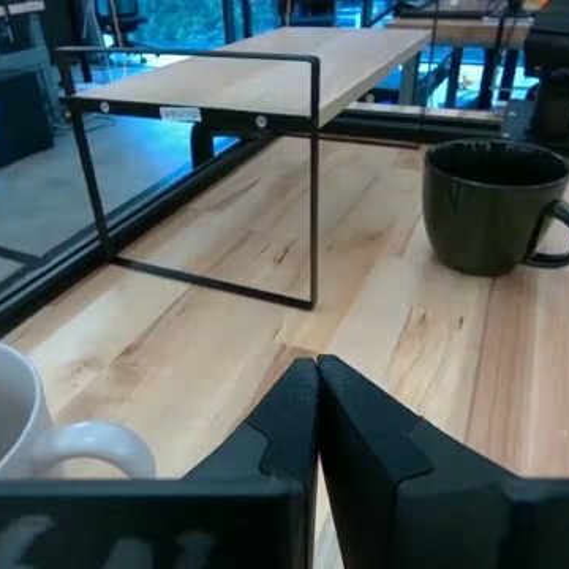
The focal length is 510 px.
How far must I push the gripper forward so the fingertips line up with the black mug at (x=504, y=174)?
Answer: I'd say 36.1 cm.
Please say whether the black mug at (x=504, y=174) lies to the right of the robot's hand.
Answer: yep
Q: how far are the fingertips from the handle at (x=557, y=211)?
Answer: approx 35.3 cm
